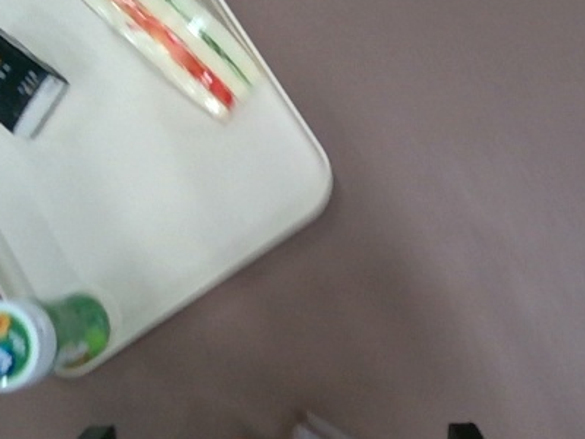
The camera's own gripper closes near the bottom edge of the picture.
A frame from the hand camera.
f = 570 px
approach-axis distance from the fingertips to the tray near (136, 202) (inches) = 10.7
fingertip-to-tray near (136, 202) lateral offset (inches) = 5.2 to the left
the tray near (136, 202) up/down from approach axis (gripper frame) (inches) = 1.7 up
